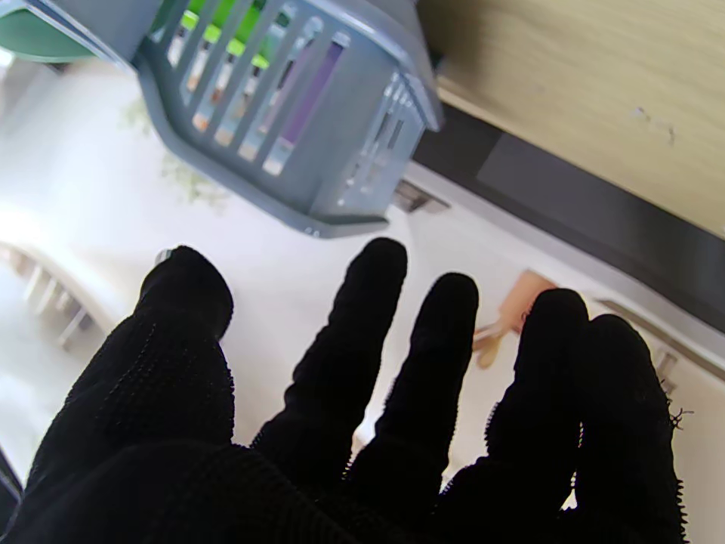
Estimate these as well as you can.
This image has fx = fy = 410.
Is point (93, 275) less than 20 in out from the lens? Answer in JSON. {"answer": false}
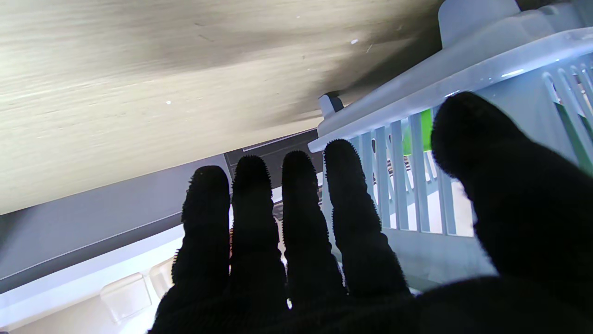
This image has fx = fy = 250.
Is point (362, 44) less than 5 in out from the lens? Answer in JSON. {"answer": false}
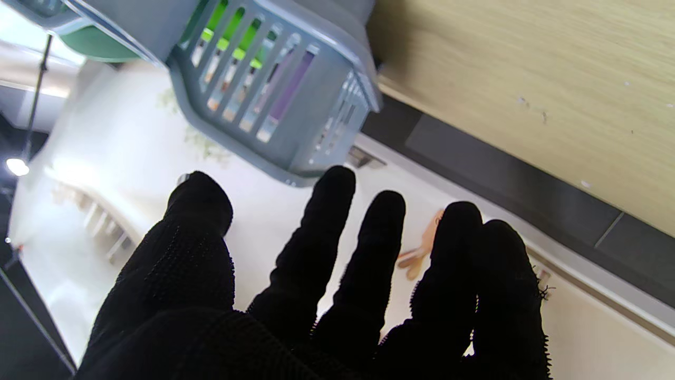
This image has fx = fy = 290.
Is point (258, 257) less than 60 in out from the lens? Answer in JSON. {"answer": true}
